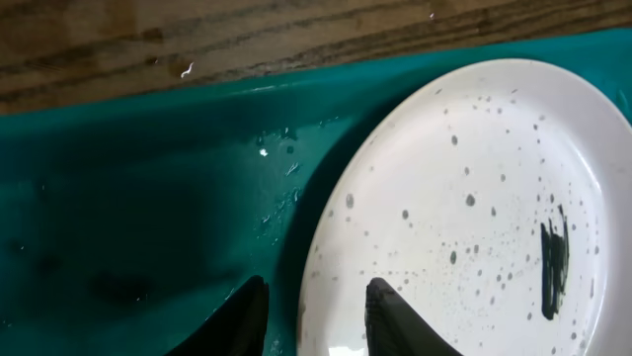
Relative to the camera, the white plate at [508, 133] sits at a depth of 140 mm.
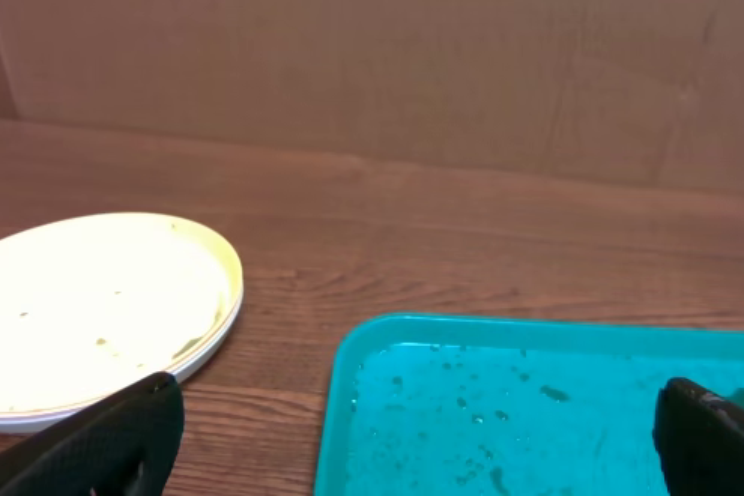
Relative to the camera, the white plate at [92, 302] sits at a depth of 328 mm.
